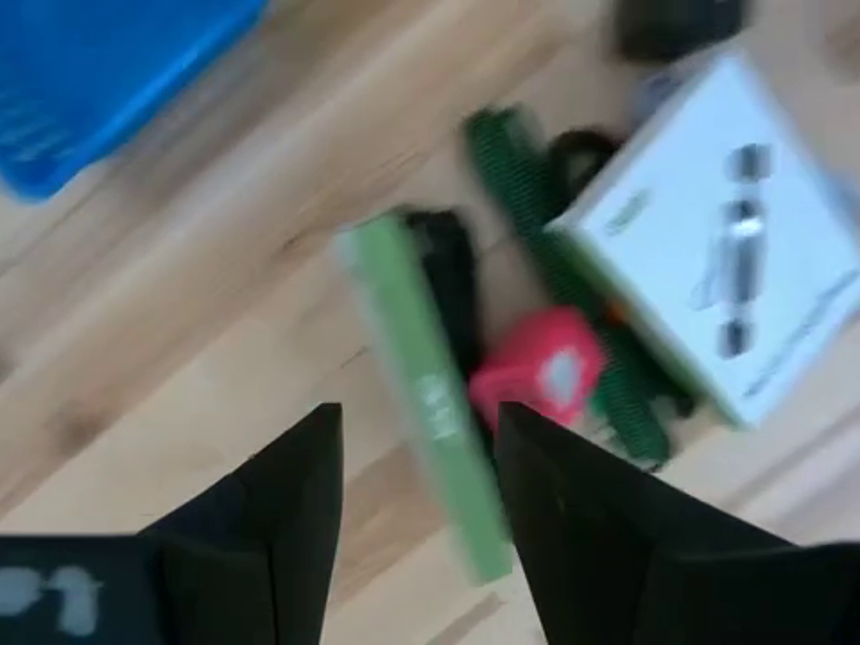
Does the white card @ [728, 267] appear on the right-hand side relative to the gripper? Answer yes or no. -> Yes.
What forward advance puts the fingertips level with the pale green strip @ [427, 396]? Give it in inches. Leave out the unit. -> 2.1
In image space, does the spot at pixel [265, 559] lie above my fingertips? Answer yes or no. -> No.
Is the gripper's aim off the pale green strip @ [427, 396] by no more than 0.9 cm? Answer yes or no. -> No.
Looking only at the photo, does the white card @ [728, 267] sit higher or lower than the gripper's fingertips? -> Higher.
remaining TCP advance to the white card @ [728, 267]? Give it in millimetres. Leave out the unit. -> 110
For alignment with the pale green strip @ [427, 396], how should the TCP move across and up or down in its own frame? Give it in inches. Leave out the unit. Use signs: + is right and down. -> [0.2, 0.8]
